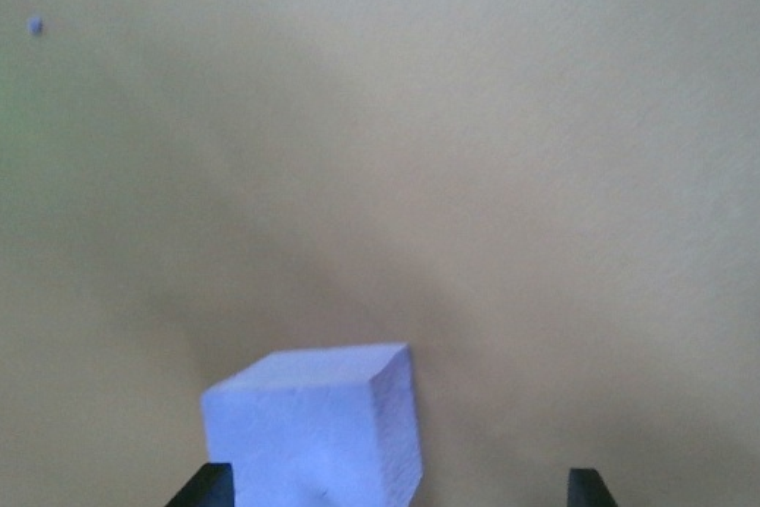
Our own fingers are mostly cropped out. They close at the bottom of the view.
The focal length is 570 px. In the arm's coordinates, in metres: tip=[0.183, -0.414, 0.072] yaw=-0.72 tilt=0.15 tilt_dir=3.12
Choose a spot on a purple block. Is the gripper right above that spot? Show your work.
Purple block: pixel (317, 447)
Spot straight below the gripper: (435, 393)
Gap right in the image ≈ -0.032 m
Gap up in the image ≈ 0.004 m
Image right, in the arm's axes = (cos(yaw), sin(yaw)) = (cos(-0.72), sin(-0.72)) = (0.752, -0.659)
Image up, in the arm's axes = (-sin(yaw), cos(yaw)) = (0.659, 0.752)
Move = gap right × image right + gap up × image up = -0.032 × (0.752, -0.659) + 0.004 × (0.659, 0.752) = (-0.021, 0.024) m
New position = tip + move = (0.183, -0.414) + (-0.021, 0.024) = (0.162, -0.390) m
Distance to move = √((-0.021)² + 0.024²) = 0.032 m
Lined up (within 0.02 m)? 0.032 ≥ 0.02, so no
